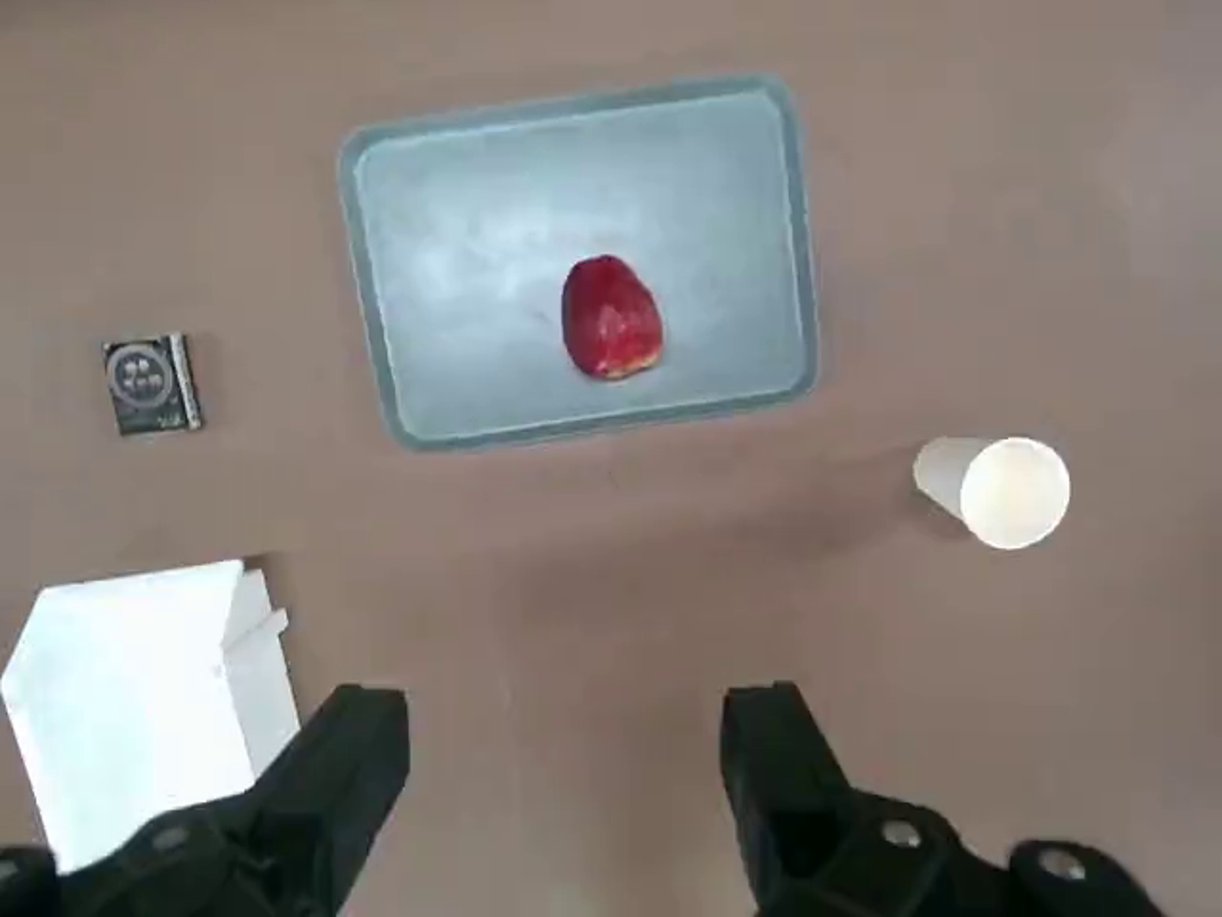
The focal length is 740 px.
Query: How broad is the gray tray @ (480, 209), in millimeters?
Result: Maybe 251 mm.
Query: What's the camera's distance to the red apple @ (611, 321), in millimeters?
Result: About 503 mm.
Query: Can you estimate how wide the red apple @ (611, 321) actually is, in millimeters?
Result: It's about 71 mm across.
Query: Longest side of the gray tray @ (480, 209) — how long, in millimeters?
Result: Approximately 354 mm.
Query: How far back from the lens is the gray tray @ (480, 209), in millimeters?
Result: That's 565 mm.
